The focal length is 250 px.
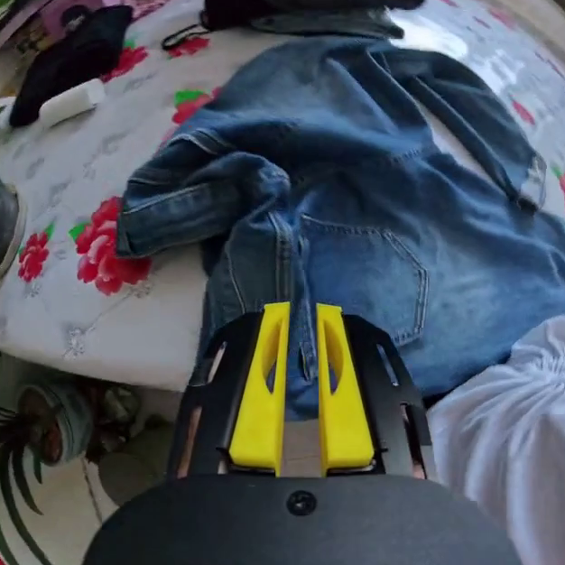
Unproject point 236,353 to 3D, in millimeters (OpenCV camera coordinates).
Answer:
(-18, 26, 92)

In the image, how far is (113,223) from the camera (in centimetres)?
29.2

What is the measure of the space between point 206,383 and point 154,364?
0.738 ft

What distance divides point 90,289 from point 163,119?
0.854 ft

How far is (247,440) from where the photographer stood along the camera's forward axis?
0.204 feet

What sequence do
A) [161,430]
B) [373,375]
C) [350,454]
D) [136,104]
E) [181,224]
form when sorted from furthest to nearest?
[161,430] > [136,104] > [181,224] > [373,375] > [350,454]

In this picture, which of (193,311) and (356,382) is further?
(193,311)

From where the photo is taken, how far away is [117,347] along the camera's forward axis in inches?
10.26

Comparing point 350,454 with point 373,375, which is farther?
point 373,375

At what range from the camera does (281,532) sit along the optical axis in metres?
0.036

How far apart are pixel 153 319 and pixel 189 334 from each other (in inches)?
1.81

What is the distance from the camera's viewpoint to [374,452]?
57mm

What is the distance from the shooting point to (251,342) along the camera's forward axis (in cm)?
9.6

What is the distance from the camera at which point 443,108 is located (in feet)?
1.065

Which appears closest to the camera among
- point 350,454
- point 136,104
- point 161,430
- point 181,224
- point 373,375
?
point 350,454

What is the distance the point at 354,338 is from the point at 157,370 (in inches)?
9.92

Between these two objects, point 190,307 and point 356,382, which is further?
point 190,307

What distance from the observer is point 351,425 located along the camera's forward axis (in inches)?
2.53

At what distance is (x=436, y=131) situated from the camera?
328 mm

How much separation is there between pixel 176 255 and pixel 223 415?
244 millimetres

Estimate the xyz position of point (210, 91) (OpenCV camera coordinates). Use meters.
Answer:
(-0.117, -0.298, 0.330)

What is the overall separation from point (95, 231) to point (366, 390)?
1.213 ft

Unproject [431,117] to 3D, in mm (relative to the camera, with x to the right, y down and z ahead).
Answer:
(246, -291, 338)
